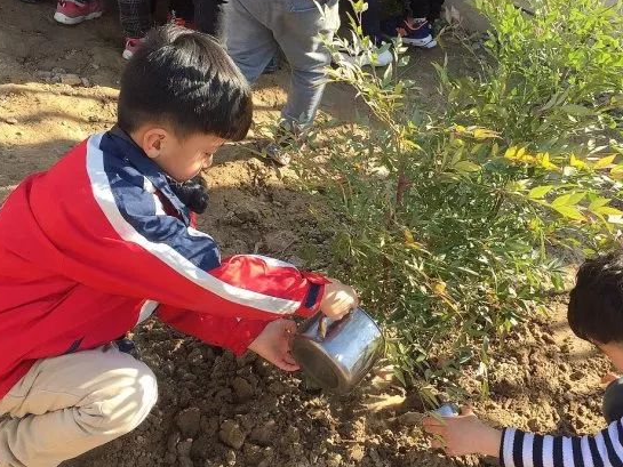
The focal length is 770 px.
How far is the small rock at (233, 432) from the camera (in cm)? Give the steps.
Edge pixels: (232, 419), (232, 449)
Actual span ≈ 8.5 cm
Apparent span = 449 - 419 = 30 px
Depth = focal length · actual span / apparent span = 770 · 8.5 / 30 = 218.2 cm
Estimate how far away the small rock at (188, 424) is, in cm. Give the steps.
Edge pixels: (188, 407), (188, 437)
Actual span ≈ 8.7 cm
Apparent span = 437 - 407 = 30 px
Depth = focal length · actual span / apparent span = 770 · 8.7 / 30 = 223.3 cm
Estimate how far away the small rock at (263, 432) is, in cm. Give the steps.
Edge pixels: (251, 432), (276, 431)
Actual span ≈ 7.3 cm
Apparent span = √((276 - 251)² + (432 - 431)²) = 25 px
Depth = focal length · actual span / apparent span = 770 · 7.3 / 25 = 224.8 cm
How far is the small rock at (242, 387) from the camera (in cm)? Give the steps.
Edge pixels: (242, 377), (242, 401)
Actual span ≈ 7.3 cm
Apparent span = 401 - 377 = 24 px
Depth = focal length · actual span / apparent span = 770 · 7.3 / 24 = 234.2 cm
